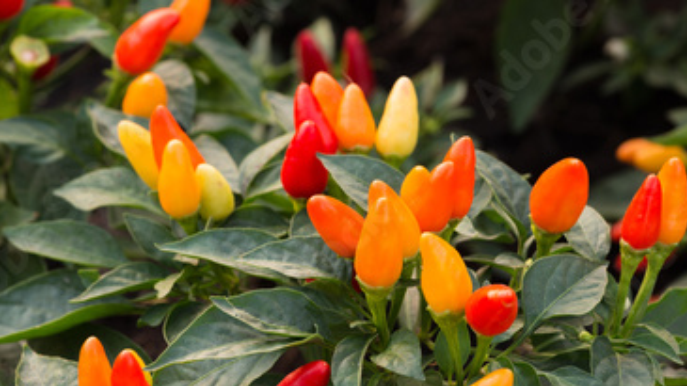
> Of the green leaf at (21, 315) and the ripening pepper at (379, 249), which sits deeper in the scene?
The green leaf
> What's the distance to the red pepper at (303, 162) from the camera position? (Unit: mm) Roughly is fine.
432 millimetres
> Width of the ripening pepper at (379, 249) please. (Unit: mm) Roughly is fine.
12 millimetres
